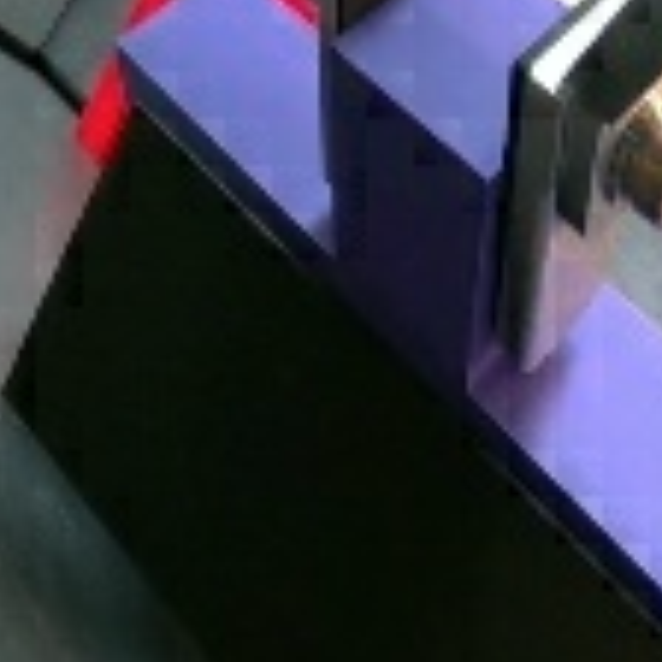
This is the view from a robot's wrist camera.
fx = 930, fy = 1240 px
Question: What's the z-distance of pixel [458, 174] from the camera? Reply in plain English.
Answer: Looks like 12.4 cm.

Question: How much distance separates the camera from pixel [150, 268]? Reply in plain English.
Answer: 16.7 cm or so.

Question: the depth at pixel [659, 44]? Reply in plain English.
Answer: Its depth is about 10.9 cm.

